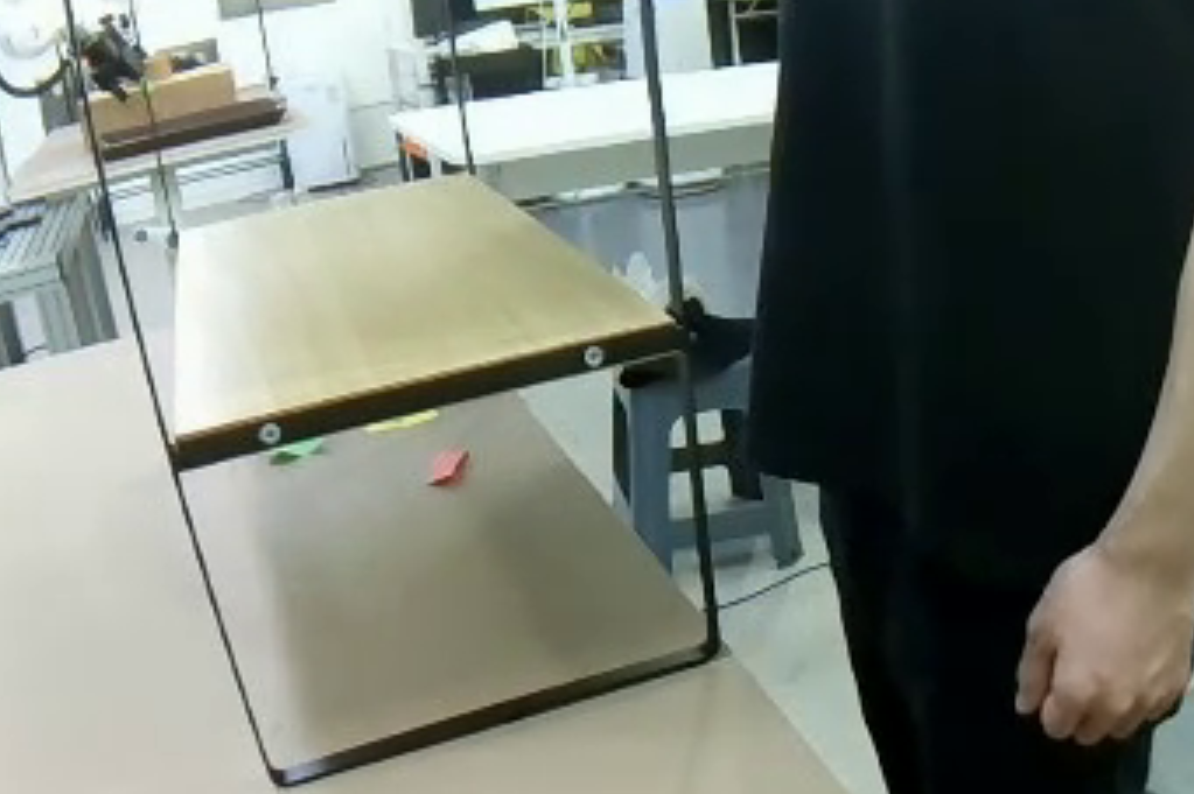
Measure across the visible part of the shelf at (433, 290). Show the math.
Physical span ≈ 20.4 cm
Opposite edges: (171, 352), (584, 255)
Span in the image = √((584 − 171)² + (352 − 255)²) = 424 px
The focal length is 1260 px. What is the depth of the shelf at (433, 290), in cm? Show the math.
Distance from the camera = focal length × physical span / span in the image = 1260 × 20.4 / 424 = 60.6 cm
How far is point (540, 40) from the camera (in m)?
5.62
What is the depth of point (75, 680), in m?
0.60
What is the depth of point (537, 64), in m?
5.73
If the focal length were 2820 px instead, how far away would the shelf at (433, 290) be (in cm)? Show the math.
Distance from the camera = focal length × physical span / span in the image = 2820 × 20.4 / 424 = 135.7 cm
